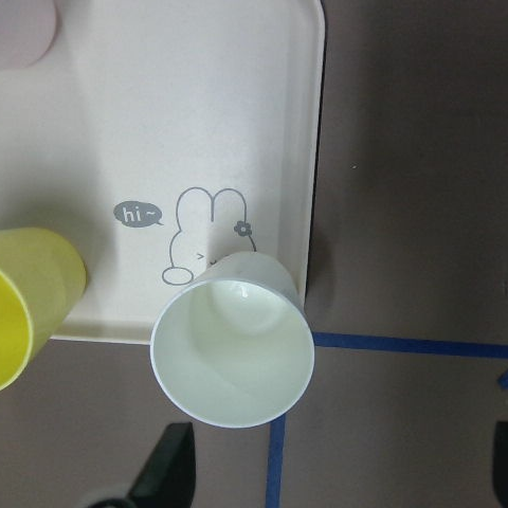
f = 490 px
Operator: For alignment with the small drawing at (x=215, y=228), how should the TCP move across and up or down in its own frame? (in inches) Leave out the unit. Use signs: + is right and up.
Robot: [-2.8, +2.3]
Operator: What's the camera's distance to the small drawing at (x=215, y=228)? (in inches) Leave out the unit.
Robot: 11.7
